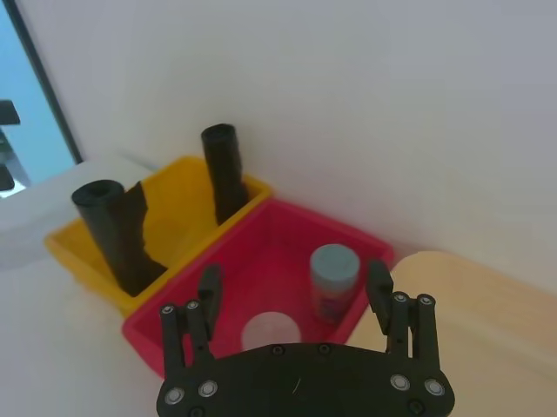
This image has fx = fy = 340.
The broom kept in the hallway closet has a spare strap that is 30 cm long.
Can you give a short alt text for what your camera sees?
A black two-fingered gripper reaches over a red bin beside a yellow bin holding dark tube-shaped objects.
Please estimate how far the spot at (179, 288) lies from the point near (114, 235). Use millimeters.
84 mm.
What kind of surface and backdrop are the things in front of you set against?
They are on a pale, whitish surface next to a plain white wall.
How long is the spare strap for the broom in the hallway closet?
The spare strap is 30 cm long.
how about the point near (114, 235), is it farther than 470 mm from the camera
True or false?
False.
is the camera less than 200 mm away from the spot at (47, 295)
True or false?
False.
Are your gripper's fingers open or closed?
Open
